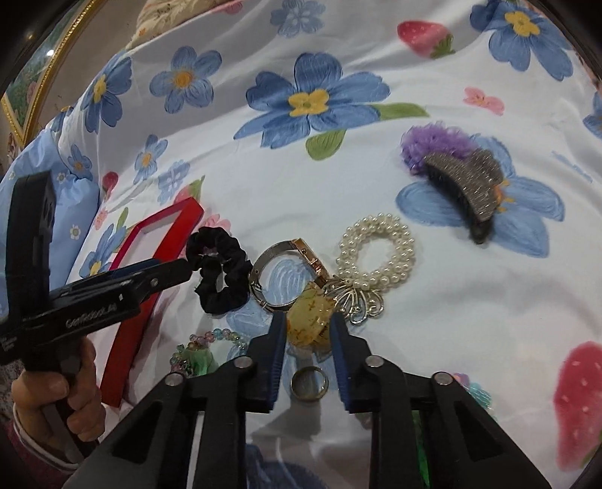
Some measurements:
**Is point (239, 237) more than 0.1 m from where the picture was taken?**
yes

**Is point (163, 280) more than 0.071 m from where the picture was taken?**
yes

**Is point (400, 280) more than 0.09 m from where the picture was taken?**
yes

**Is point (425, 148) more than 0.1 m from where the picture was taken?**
yes

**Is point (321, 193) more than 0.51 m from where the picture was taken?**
no

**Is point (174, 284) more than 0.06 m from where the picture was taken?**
yes

